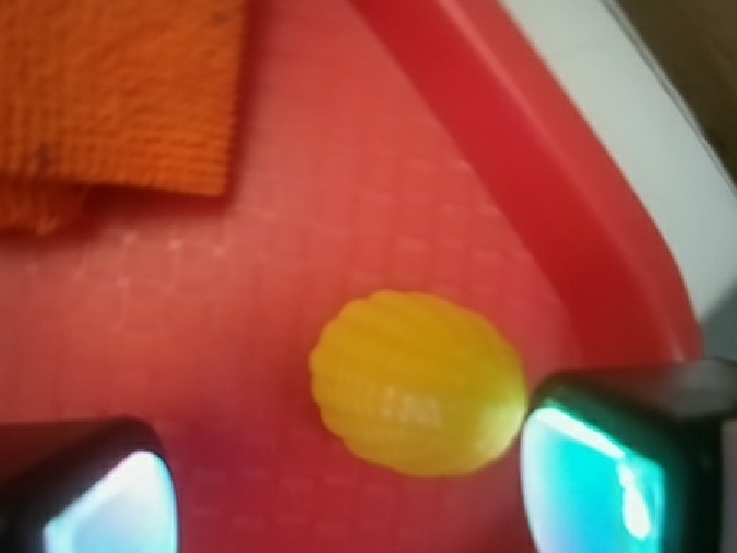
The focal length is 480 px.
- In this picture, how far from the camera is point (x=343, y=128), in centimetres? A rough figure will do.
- Close to 9 centimetres.
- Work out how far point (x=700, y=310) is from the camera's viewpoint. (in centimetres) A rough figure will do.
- Roughly 11 centimetres.
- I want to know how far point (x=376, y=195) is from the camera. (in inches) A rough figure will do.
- Somewhere near 4 inches.
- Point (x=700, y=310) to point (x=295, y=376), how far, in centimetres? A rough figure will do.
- Best guess: 10 centimetres.
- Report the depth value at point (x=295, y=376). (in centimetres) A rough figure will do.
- That's 9 centimetres.
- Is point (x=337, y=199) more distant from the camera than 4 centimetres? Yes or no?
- Yes
